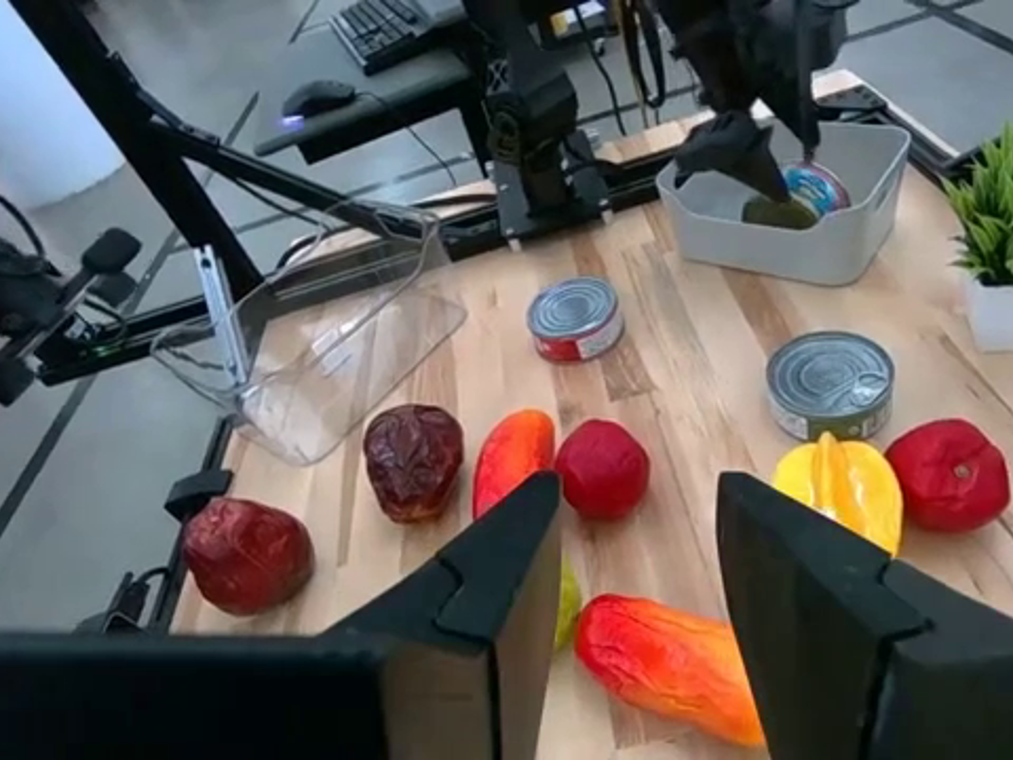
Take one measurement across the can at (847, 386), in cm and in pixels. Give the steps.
Physical span: about 8.1 cm
Edges: (769, 386), (891, 386)
Span in pixels = 891 - 769 = 122 px
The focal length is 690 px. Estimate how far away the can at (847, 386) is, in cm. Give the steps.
Depth = focal length * physical span / span in pixels = 690 * 8.1 / 122 = 45.8 cm
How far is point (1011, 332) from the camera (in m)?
0.48
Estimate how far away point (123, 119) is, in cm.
63.3
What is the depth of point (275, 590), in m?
0.47
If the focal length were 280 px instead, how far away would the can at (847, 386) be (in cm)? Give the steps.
Depth = focal length * physical span / span in pixels = 280 * 8.1 / 122 = 18.6 cm
